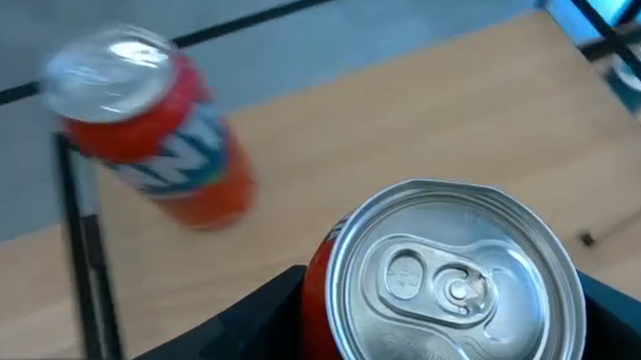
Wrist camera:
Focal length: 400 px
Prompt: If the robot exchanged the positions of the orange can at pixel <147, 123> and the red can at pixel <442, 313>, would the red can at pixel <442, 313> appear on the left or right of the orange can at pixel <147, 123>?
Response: left

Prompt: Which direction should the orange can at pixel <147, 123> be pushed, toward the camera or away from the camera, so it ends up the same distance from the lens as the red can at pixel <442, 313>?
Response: toward the camera

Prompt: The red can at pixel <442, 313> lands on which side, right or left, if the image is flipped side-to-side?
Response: left

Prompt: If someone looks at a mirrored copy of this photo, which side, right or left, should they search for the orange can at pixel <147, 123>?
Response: right

